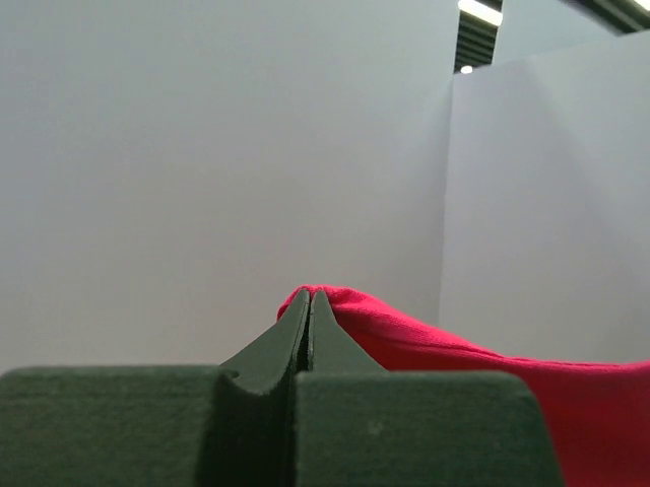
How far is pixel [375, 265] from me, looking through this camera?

97.8 cm

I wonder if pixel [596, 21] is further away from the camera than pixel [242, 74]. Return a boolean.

True

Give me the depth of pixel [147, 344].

70.0 cm

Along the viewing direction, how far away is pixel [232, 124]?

73.2 cm

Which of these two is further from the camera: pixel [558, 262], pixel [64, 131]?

Pixel [558, 262]

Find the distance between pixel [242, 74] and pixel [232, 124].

9.4 cm

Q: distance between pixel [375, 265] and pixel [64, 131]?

67.8 cm

